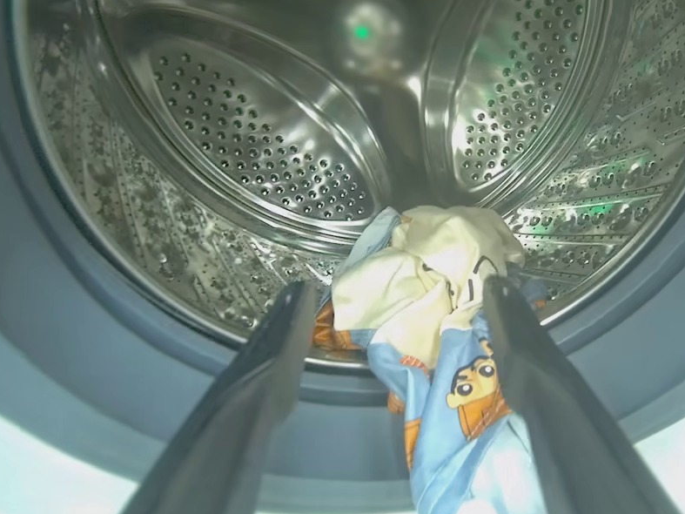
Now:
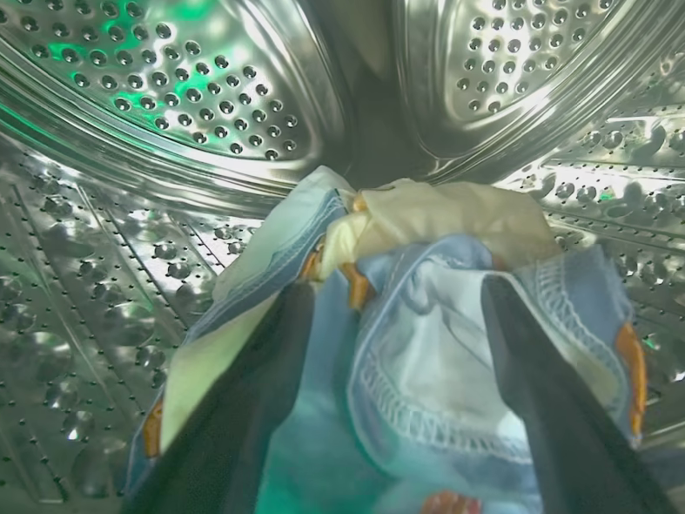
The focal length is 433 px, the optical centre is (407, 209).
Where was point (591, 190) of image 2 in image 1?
[549, 219]
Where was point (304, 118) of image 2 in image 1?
[370, 191]
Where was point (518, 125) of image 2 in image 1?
[506, 186]
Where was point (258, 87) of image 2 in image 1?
[343, 176]
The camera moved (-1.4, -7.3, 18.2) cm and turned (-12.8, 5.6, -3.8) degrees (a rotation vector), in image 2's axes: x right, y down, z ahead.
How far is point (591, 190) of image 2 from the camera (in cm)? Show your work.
Same point in image 1: (549, 219)
Lens distortion: small
Without the rotation = (549, 219) rotated by (12.8, -5.6, 3.8) degrees = (508, 130)
Shift in x = 508 - 591 = -83 px
Pixels from centre = 508 - 407 = 101 px
Depth = (focal length × move right - pixels from centre × move ahead) / shift = (433 × (-1.4) - 101 × 18.2) / (-83) = (-606.2 - 1838.2) / (-83) = -2444.4 / (-83) = 29.5 cm
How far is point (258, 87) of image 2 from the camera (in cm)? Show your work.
Same point in image 1: (343, 176)
Lens distortion: small
Without the rotation = (343, 176) rotated by (12.8, -5.6, 3.8) degrees = (301, 68)
Shift in x = 301 - 258 = 43 px
Pixels from centre = 301 - 407 = -106 px
Depth = (focal length × move right - pixels from centre × move ahead) / shift = (433 × (-1.4) - (-106) × 18.2) / 43 = (-606.2 - (-1929.2)) / 43 = 1323 / 43 = 30.8 cm
